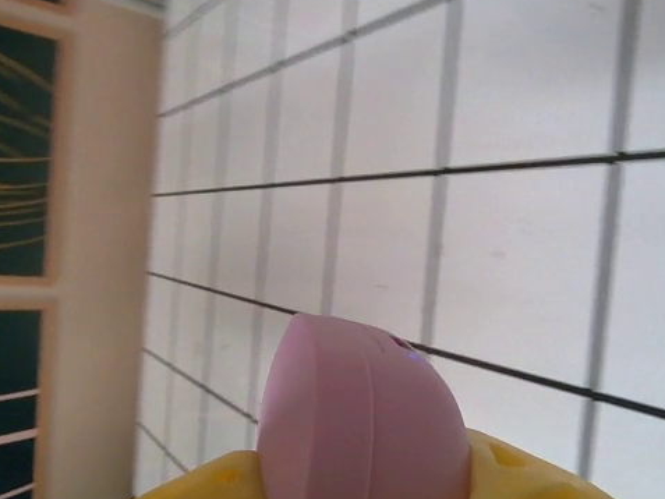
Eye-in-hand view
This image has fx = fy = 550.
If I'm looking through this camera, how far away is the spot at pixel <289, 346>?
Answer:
4 inches
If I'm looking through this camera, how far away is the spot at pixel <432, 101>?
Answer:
13 inches
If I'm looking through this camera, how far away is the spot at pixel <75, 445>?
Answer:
29 inches
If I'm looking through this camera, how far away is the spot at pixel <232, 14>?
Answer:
22 inches
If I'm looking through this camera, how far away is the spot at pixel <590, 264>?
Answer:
9 inches
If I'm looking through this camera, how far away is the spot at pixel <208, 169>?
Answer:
23 inches
